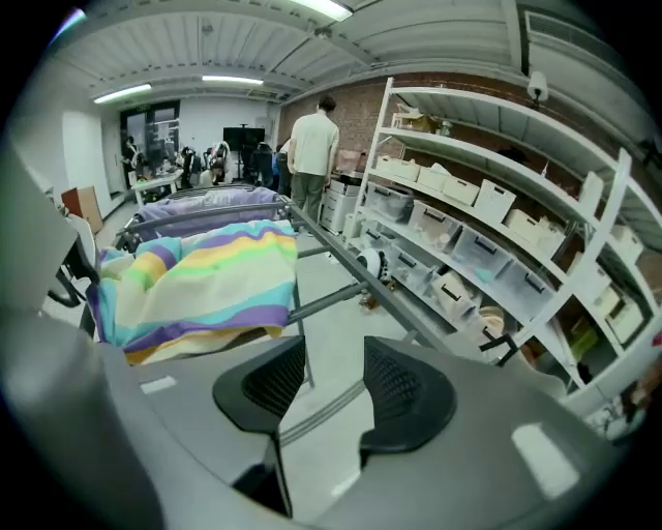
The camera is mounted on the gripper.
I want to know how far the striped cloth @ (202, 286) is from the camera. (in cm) 17.0 cm.
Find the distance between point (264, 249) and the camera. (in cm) 21.9 cm.
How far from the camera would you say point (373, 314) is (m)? 1.283 m.
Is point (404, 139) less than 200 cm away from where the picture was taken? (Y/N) Y.
